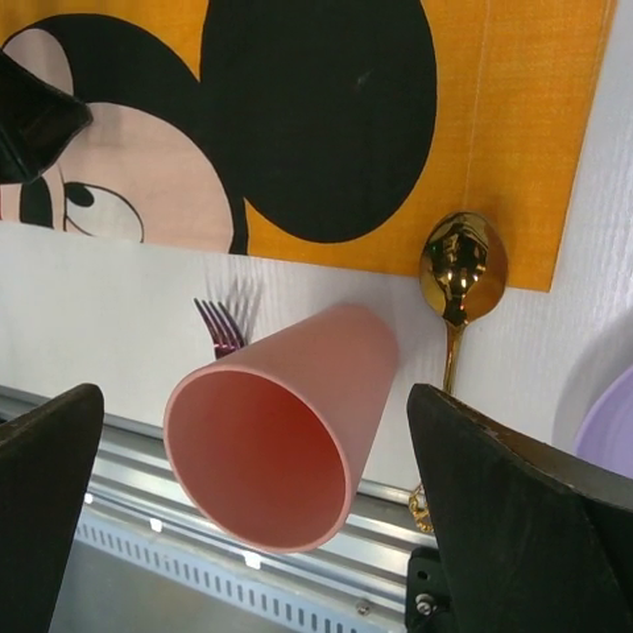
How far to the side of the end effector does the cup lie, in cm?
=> 0.6 to the right
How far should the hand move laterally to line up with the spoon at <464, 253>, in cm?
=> 9.5 to the right
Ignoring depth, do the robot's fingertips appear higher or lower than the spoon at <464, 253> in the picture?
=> lower
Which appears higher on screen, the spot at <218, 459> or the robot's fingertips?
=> the robot's fingertips
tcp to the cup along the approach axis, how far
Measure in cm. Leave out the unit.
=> 4.8
